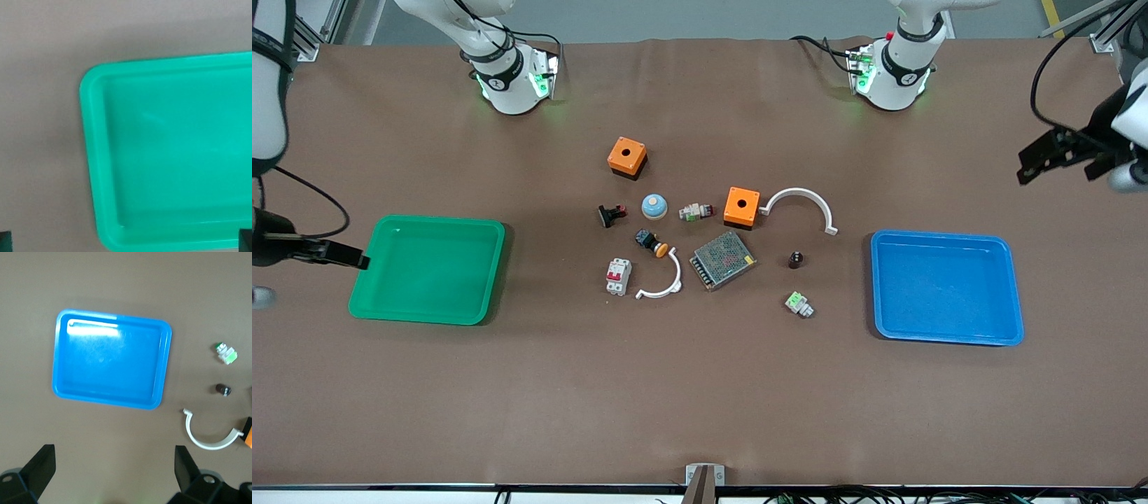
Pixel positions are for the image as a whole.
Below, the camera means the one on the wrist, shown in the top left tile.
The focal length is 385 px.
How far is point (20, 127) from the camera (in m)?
0.517
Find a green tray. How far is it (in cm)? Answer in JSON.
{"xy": [219, 144], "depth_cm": 51.5}
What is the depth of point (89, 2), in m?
0.481
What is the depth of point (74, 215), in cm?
54.2
